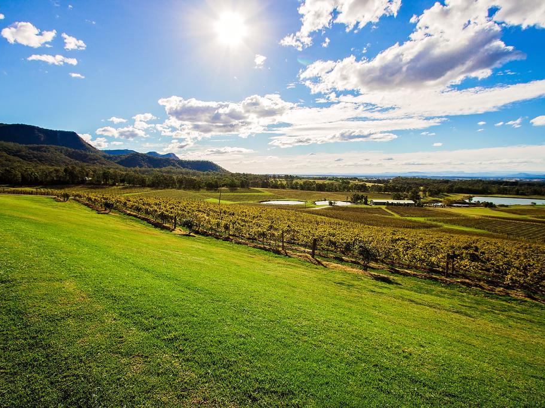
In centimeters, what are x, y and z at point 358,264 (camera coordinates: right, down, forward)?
(1063, 759, 3127)

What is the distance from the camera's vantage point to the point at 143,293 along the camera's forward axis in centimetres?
1202

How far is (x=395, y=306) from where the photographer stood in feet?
55.9

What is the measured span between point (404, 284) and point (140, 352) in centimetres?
2489

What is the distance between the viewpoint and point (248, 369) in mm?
8234

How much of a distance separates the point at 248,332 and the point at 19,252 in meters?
13.7

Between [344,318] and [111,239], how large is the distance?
2018 cm

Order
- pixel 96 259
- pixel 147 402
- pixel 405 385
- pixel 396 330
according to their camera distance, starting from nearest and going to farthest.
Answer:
pixel 147 402 < pixel 405 385 < pixel 396 330 < pixel 96 259

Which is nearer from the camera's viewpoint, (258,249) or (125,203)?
(258,249)

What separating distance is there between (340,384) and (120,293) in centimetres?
1012

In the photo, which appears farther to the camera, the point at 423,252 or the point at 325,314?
the point at 423,252

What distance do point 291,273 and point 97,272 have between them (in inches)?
579

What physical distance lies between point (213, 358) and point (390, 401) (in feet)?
19.1

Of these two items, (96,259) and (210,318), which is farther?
(96,259)

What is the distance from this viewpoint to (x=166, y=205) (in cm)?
7645

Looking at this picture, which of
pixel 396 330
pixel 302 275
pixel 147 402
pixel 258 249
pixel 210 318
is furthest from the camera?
pixel 258 249

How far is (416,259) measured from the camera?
35.0 metres

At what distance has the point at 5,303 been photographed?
9430 mm

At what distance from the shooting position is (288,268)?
2496cm

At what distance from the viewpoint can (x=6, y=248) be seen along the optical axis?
45.1 feet

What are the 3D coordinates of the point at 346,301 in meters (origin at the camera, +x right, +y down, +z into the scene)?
(4.85, 6.43, 16.44)

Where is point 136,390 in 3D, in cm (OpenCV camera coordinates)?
(-384, 529, 696)

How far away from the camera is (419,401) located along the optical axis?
807cm
